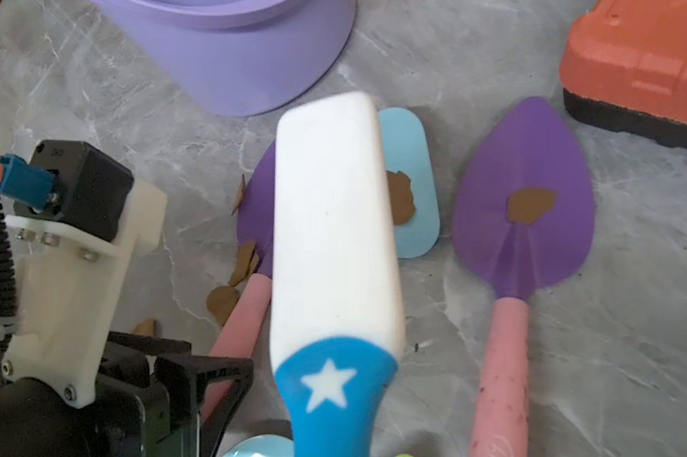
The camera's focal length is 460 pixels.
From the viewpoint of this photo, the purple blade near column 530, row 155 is 261 millimetres away.
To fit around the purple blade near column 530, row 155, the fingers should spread 84 millimetres.
